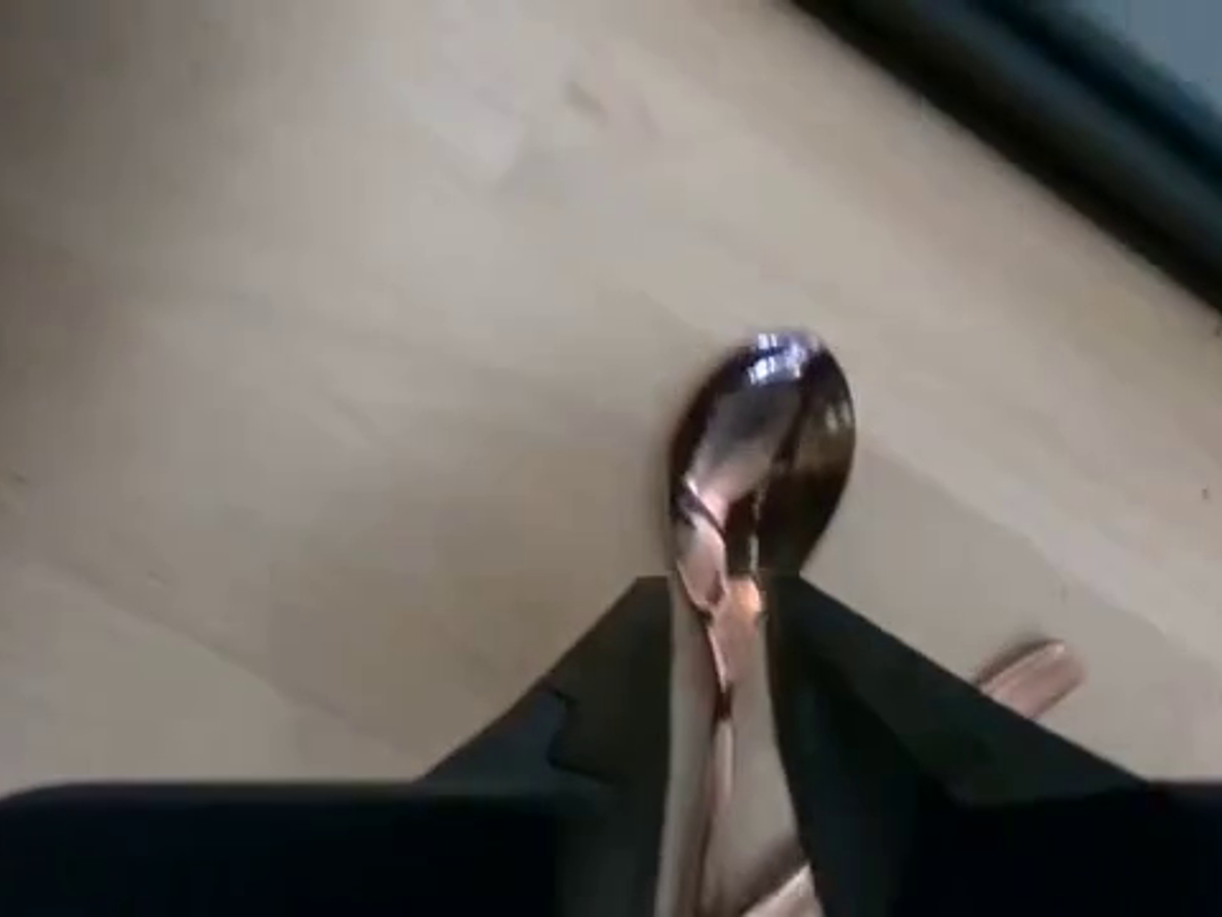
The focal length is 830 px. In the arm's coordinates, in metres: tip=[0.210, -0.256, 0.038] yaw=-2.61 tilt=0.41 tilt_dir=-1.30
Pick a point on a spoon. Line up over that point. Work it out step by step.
Spoon: pixel (757, 490)
Spot straight below the gripper: (673, 573)
Error right in the picture ≈ 0.015 m
Error up in the picture ≈ 0.014 m
Picture right, in the arm's axes = (cos(yaw), sin(yaw)) = (cos(-2.61), sin(-2.61)) = (-0.862, -0.507)
Picture up, in the arm's axes = (-sin(yaw), cos(yaw)) = (0.507, -0.862)
Move = error right × picture right + error up × picture up = 0.015 × (-0.862, -0.507) + 0.014 × (0.507, -0.862) = (-0.006, -0.020) m
Goal = tip + move = (0.210, -0.256) + (-0.006, -0.020) = (0.204, -0.276) m
Length of the move = √((-0.006)² + (-0.020)²) = 0.021 m
Lined up to begin with (within 0.02 m)? 0.021 ≥ 0.02, so no
